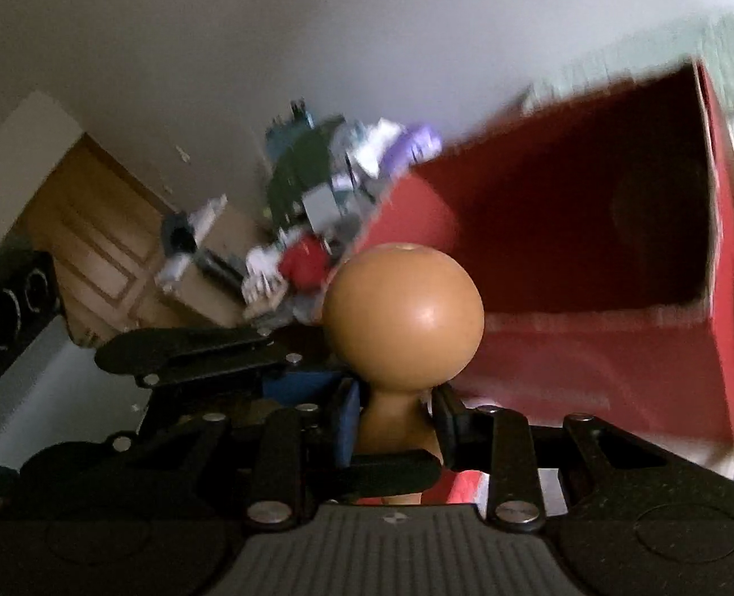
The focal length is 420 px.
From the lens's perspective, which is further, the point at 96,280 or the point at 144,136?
the point at 96,280

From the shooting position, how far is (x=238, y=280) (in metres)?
1.084

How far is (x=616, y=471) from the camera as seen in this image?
0.196 ft

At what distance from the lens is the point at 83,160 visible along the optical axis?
2200 millimetres

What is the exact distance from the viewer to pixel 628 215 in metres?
0.253

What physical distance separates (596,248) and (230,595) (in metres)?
0.360

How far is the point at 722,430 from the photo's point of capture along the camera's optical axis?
14.7 centimetres

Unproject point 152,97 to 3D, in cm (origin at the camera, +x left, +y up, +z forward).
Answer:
(86.5, 77.9, 138.7)

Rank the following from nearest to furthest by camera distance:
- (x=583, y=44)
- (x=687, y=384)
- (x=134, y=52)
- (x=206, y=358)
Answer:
(x=687, y=384)
(x=206, y=358)
(x=583, y=44)
(x=134, y=52)

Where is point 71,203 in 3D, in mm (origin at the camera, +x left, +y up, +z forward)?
(1896, 579, 2167)

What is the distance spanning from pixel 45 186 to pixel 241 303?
1969 mm

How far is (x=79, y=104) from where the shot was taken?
183.6cm

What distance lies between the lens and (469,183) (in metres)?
0.380

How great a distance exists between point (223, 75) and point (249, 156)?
0.380 meters

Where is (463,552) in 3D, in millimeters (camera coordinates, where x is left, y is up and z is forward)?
(-12, -34, 47)

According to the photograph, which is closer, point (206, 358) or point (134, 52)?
point (206, 358)

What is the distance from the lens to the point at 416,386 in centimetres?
11.9

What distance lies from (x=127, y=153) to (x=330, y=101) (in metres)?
1.755

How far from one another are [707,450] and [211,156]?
1770 mm

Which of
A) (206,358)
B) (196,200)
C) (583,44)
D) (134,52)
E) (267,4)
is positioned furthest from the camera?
(196,200)

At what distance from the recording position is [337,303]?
0.122m

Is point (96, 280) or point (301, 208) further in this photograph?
point (96, 280)

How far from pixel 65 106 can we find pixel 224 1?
2.038 m
